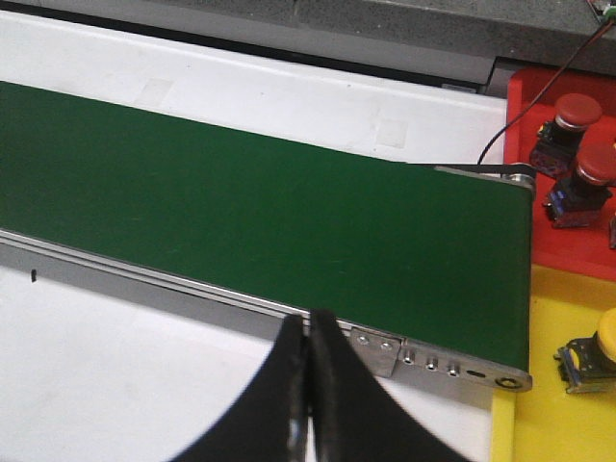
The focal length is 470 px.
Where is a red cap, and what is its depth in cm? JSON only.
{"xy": [578, 110], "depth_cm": 41.1}
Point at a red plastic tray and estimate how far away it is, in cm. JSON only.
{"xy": [580, 249], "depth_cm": 41.6}
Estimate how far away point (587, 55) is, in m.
0.462
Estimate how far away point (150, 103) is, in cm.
55.1
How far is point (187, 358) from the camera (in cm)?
36.9
